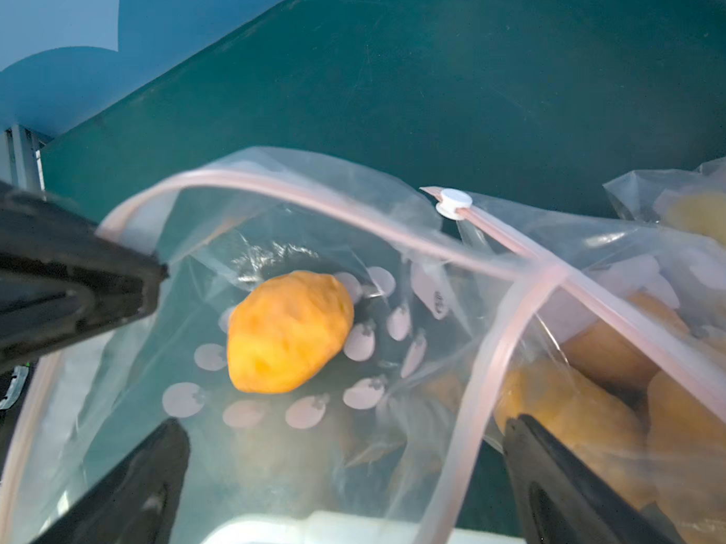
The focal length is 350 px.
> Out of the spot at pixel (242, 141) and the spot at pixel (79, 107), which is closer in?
spot at pixel (242, 141)
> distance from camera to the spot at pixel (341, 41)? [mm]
394
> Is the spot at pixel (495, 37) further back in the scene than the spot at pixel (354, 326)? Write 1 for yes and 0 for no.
1
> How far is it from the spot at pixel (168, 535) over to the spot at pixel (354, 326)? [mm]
208
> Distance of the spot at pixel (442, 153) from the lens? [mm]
332
